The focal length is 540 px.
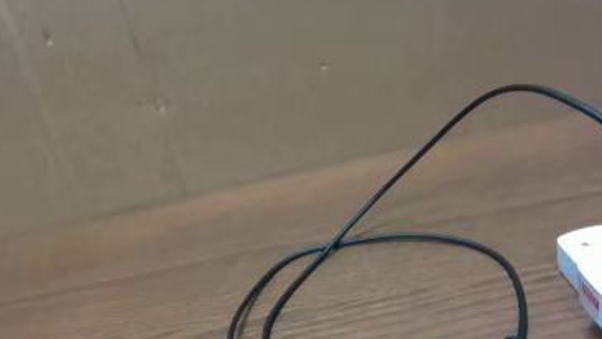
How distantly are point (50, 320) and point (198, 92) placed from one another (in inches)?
11.53

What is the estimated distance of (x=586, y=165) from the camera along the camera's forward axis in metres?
0.509

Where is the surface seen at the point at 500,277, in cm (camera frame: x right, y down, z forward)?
(14.0, 7.7, 39.6)

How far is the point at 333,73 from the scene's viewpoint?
1.980 feet

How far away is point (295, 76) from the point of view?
60.4cm

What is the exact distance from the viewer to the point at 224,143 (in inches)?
24.99

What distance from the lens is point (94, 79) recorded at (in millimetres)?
603

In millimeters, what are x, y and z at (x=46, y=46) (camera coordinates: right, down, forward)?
(-292, -142, 588)

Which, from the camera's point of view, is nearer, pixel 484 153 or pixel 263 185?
pixel 484 153

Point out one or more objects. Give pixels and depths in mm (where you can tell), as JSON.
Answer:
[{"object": "cable", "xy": [425, 237]}, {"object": "brown cardboard wall", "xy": [206, 48], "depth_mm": 592}]

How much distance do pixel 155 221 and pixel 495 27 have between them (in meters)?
0.426

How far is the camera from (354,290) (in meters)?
0.418

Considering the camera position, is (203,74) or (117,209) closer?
(203,74)

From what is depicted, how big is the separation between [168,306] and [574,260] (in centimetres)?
30.7

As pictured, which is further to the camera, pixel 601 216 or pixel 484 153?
pixel 484 153

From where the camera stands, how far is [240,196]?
62.1 cm

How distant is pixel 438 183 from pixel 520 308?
19.6 cm

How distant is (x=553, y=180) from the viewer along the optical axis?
501 millimetres
